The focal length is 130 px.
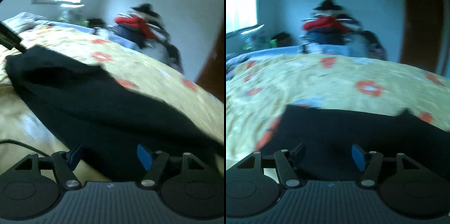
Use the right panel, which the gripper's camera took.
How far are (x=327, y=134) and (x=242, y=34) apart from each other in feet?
7.867

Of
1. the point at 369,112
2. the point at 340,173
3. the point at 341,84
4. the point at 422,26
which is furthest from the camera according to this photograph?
the point at 422,26

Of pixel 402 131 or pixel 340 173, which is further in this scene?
pixel 402 131

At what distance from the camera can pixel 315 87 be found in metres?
0.422

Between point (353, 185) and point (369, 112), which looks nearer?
point (353, 185)

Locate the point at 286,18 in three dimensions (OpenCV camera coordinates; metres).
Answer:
(-1.097, -2.082, 2.097)

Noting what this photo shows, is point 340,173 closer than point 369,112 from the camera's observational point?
Yes

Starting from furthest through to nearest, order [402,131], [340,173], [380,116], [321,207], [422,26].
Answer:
[422,26] > [380,116] > [402,131] > [340,173] > [321,207]

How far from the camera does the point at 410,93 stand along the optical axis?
16.09 inches

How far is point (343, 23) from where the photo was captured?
5.467 ft

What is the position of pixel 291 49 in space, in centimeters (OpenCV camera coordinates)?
(-39.8, -54.1, 96.2)

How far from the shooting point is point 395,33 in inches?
74.97

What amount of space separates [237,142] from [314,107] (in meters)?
0.223

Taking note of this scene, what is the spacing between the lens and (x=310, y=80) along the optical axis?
461 millimetres

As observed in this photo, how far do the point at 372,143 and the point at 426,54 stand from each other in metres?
2.681

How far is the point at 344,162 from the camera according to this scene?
208 millimetres

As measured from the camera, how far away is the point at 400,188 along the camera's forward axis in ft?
0.167

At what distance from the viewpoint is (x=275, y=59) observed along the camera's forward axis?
0.674 meters

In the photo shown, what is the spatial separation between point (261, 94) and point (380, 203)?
1.519 ft

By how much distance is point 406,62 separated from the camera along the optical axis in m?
2.139

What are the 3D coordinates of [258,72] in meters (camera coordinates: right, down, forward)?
(-0.409, -0.209, 0.549)

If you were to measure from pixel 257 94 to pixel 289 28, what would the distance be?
8.822 feet

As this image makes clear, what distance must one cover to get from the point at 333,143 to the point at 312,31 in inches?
75.00
